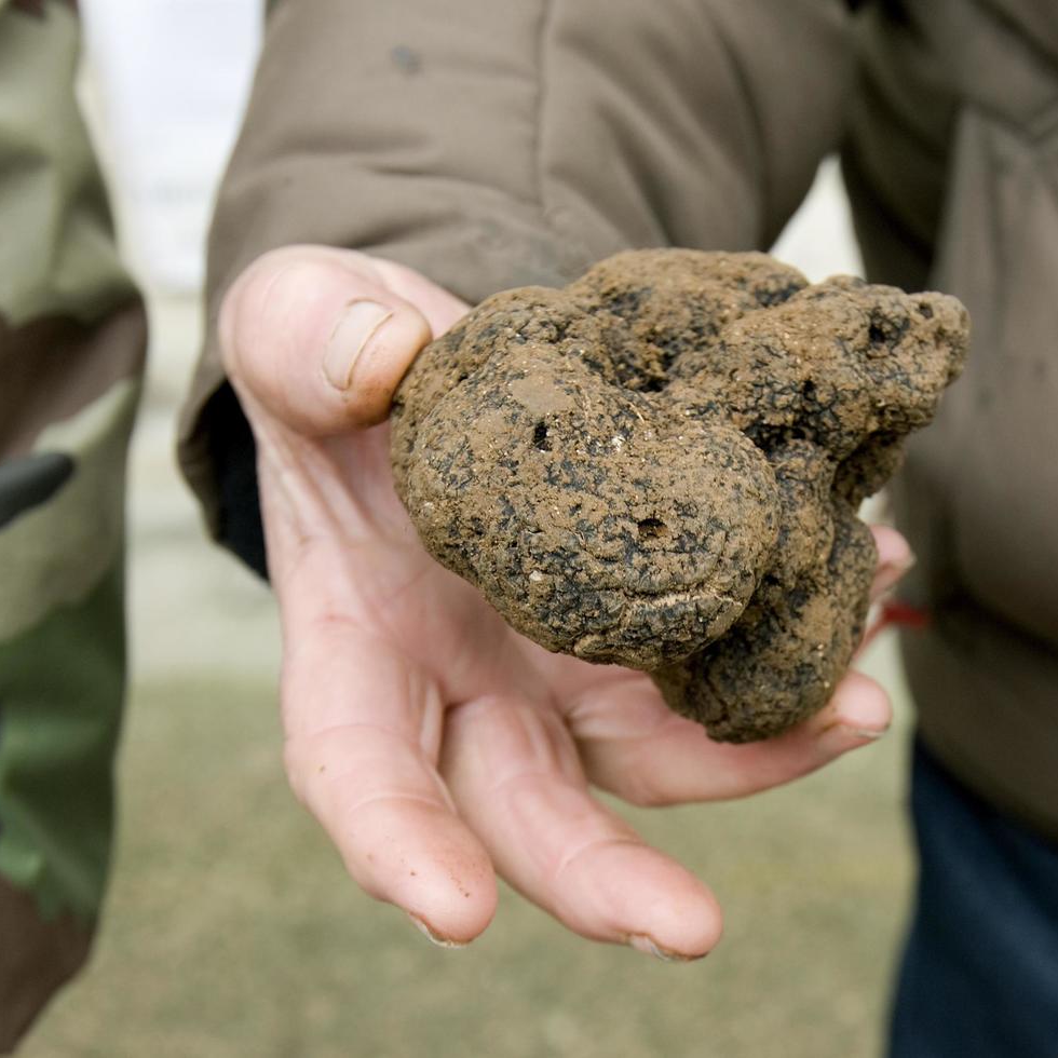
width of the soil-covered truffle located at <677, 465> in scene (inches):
3.3
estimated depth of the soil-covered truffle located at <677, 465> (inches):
11.3
